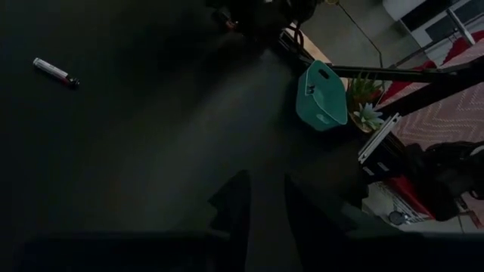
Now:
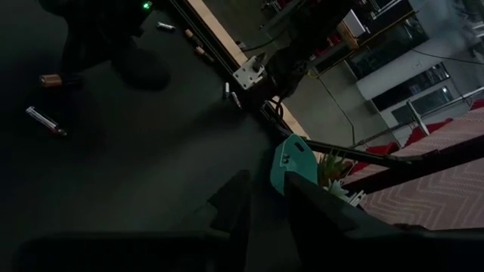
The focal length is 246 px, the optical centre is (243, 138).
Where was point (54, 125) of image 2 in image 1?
[65, 75]
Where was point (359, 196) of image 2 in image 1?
[394, 119]
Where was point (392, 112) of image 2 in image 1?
[426, 29]
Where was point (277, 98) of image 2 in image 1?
[294, 24]
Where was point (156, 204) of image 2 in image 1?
[184, 145]
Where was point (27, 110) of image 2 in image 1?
[34, 63]
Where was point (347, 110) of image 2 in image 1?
[373, 36]
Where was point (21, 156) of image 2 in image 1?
[42, 109]
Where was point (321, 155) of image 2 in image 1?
[349, 80]
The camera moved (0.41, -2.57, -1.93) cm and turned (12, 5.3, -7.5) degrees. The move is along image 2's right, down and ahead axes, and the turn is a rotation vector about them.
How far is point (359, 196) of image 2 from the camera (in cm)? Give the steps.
In image 1: (394, 119)
Lens distortion: small
Corrected for the turn = (394, 119) rotated by (-12, -5.3, 7.5) degrees = (364, 188)
Disparity in y = 188 - 196 = -8 px, too small to triangulate
Depth: about 64.8 cm
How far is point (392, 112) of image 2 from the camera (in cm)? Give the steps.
In image 1: (426, 29)
Lens distortion: small
Corrected for the turn = (426, 29) rotated by (-12, -5.3, 7.5) degrees = (392, 111)
Disparity in y = 111 - 112 = -1 px, too small to triangulate
Depth: about 515.0 cm
